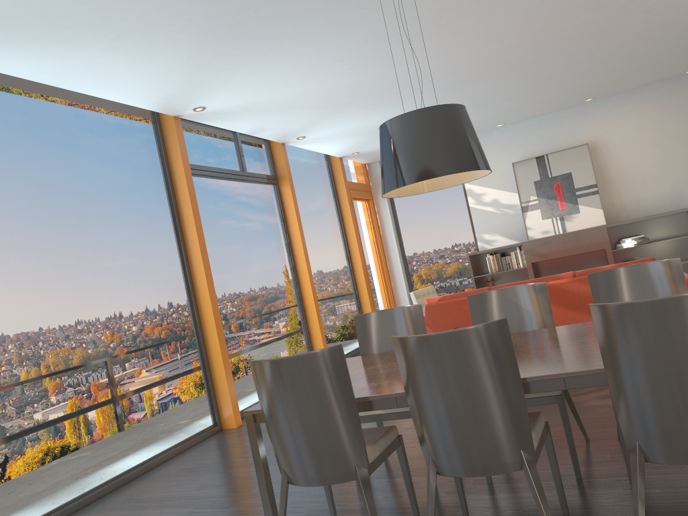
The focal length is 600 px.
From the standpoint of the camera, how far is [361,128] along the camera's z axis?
8.13 meters

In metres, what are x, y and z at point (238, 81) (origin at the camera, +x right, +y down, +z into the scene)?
(-0.95, -1.54, 5.37)

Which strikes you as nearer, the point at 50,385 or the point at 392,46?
the point at 50,385

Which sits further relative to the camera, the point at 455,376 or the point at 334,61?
the point at 334,61

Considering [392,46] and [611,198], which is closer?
[392,46]

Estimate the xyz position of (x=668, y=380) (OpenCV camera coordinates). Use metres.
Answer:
(1.07, 0.42, 1.97)

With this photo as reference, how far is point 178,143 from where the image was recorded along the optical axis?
5926mm

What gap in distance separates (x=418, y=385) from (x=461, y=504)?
87 centimetres

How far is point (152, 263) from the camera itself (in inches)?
217

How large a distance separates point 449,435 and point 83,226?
3720 mm

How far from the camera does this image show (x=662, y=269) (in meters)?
3.30

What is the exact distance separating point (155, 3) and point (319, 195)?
5.62 metres

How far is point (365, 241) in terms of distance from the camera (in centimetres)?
1039

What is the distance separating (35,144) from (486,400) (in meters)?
4.01

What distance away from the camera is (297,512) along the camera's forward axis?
11.0ft

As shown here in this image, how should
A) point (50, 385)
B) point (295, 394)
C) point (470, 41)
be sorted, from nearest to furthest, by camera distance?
1. point (295, 394)
2. point (50, 385)
3. point (470, 41)

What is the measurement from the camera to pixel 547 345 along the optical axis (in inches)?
114

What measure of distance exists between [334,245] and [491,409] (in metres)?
7.19

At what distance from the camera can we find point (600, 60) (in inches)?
285

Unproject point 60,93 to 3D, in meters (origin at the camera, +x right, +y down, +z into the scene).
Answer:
(-2.35, -1.32, 4.93)

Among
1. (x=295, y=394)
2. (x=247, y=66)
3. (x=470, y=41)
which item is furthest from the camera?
(x=470, y=41)

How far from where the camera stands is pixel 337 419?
2506 millimetres

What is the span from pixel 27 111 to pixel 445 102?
4.91 m
